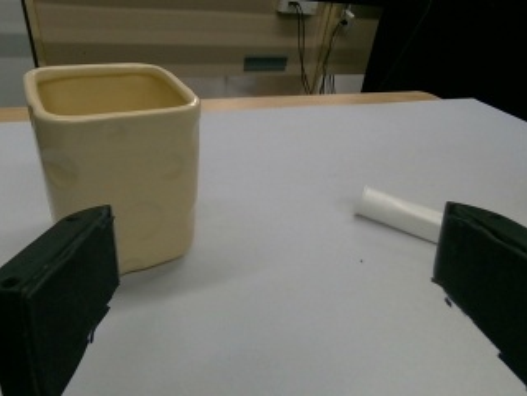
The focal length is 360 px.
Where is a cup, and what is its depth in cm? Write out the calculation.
Location: (127, 164)
Opposite edges: (45, 171), (196, 165)
Apparent size = sqrt((196 - 45)^2 + (171 - 165)^2) = 151 px
True size ≈ 7.7 cm
Distance = focal length * true size / apparent size = 360 * 7.7 / 151 = 18.4 cm
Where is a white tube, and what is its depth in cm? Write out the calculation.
Location: (402, 215)
Opposite edges: (395, 227), (404, 200)
Apparent size = sqrt((404 - 395)^2 + (227 - 200)^2) = 28 px
True size ≈ 2.3 cm
Distance = focal length * true size / apparent size = 360 * 2.3 / 28 = 29.6 cm
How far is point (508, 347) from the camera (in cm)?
7.2
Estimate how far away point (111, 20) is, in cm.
124.8
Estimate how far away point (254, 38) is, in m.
1.468
